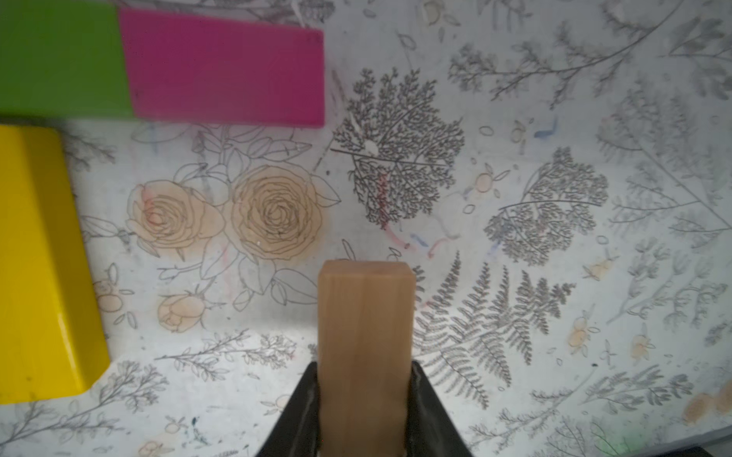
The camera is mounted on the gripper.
- range to the spot at (655, 428) (inches): 8.3
- Distance (the spot at (288, 121), the spot at (655, 428)) (inches): 13.4
- the spot at (109, 211) depth (inches): 3.9
